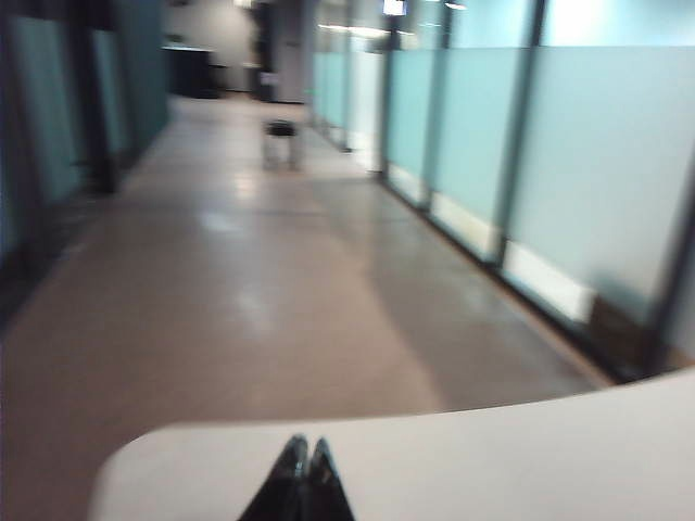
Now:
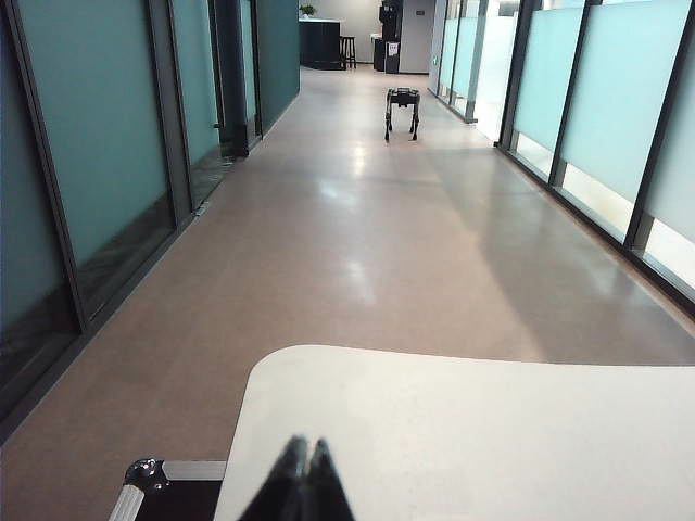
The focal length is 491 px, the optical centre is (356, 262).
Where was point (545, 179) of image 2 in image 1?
[418, 206]
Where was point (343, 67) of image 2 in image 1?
[216, 96]
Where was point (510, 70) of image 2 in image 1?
[379, 104]
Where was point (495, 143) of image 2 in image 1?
[372, 172]
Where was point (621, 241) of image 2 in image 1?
[486, 261]
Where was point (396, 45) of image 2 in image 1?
[269, 75]
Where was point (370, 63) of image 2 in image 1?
[244, 91]
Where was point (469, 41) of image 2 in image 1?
[340, 76]
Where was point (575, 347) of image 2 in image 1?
[454, 365]
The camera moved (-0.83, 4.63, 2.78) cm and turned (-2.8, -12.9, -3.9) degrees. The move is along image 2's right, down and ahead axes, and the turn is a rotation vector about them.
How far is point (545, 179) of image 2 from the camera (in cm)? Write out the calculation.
Same point in image 1: (418, 206)
Lens distortion: small
Without the rotation = (418, 206) rotated by (2.8, 12.9, 3.9) degrees = (541, 186)
Disparity in y = 186 - 179 = 7 px, too small to triangulate
Depth: about 374.8 cm
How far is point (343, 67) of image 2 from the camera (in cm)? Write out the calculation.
Same point in image 1: (216, 96)
Lens distortion: small
Without the rotation = (216, 96) rotated by (2.8, 12.9, 3.9) degrees = (341, 70)
Disparity in y = 70 - 67 = 3 px, too small to triangulate
Depth: about 772.1 cm
